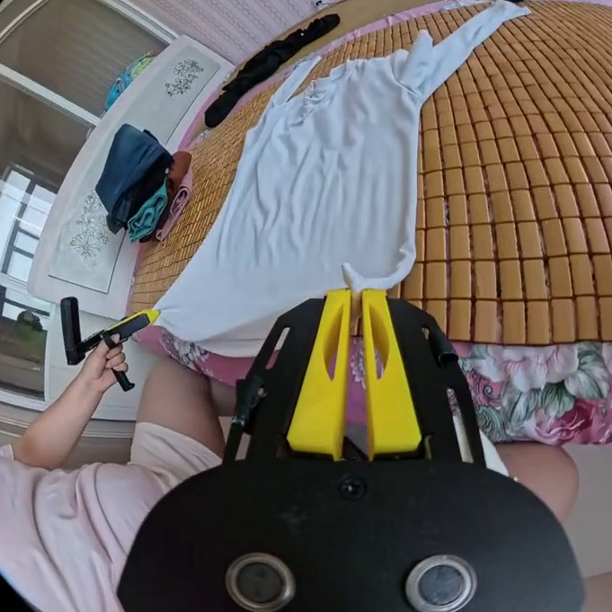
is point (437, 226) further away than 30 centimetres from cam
nope
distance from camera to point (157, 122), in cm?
approx. 105.0 centimetres
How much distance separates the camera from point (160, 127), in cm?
approx. 106.9 centimetres
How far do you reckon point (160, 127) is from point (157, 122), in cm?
approx. 3.2 centimetres
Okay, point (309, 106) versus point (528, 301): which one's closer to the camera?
point (528, 301)
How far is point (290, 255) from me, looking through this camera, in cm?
approx. 34.2 centimetres
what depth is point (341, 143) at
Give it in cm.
approx. 34.2 centimetres
